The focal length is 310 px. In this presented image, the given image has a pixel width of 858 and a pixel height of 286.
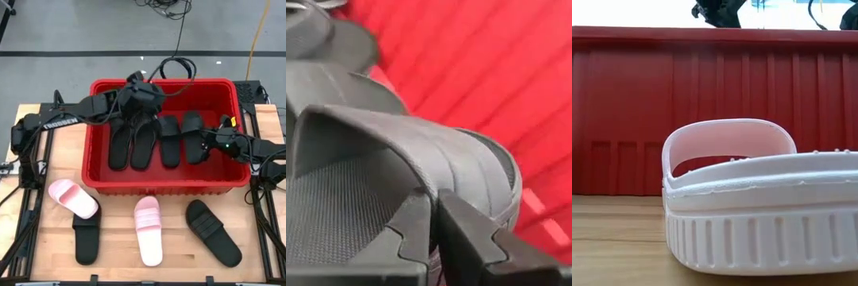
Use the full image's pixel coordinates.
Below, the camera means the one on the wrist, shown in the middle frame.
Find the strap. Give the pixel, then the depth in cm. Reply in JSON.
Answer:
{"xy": [420, 169], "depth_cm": 10.1}

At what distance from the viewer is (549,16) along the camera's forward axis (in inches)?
8.79

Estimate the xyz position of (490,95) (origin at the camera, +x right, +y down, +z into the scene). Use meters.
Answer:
(0.051, -0.040, 0.267)

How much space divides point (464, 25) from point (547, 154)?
126 millimetres

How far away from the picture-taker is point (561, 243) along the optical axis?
0.258 metres

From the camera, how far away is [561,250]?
25.9 centimetres

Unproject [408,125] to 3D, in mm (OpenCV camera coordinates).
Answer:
(-9, -7, 127)

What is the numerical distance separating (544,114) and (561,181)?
0.054 m

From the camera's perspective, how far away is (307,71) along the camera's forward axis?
0.219m

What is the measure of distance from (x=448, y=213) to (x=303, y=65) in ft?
0.609

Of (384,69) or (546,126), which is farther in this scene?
(384,69)

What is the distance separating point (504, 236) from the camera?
7.0 cm

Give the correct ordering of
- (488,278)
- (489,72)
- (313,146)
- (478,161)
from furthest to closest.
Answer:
(489,72)
(313,146)
(478,161)
(488,278)

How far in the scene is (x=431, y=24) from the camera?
11.35 inches

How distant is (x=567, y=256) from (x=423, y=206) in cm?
21.7

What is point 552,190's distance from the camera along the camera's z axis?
0.832 feet

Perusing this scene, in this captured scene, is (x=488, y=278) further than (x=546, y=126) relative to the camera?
No

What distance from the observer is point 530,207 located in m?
0.268
